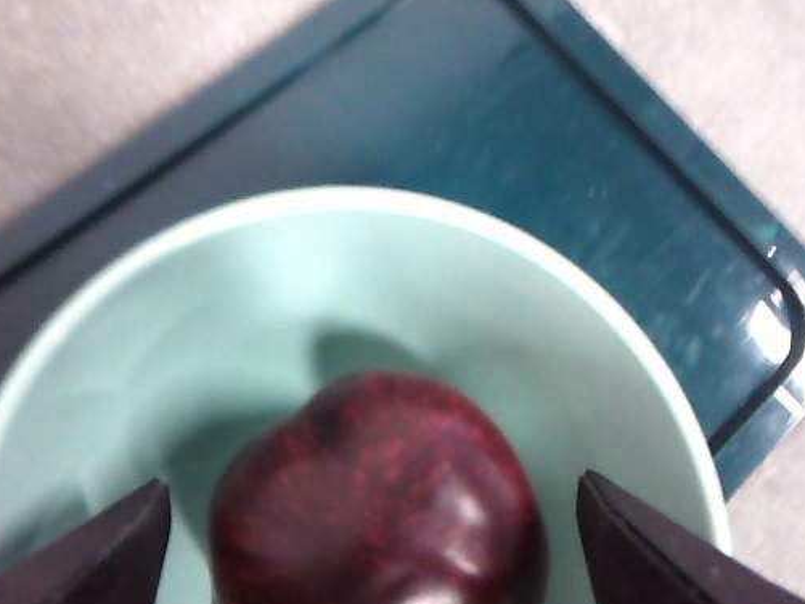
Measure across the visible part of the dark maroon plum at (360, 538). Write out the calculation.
Real size ~ 5.6 cm
Edges: (211, 538), (543, 538)
Size in pixels = 543 - 211 = 332 px
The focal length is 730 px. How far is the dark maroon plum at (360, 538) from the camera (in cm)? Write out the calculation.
Depth = focal length * real size / size in pixels = 730 * 5.6 / 332 = 12.3 cm
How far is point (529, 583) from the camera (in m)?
0.12
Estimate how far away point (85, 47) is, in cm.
19.0
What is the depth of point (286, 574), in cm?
11.3
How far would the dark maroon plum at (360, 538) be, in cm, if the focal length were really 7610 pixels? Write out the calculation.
Depth = focal length * real size / size in pixels = 7610 * 5.6 / 332 = 128.4 cm
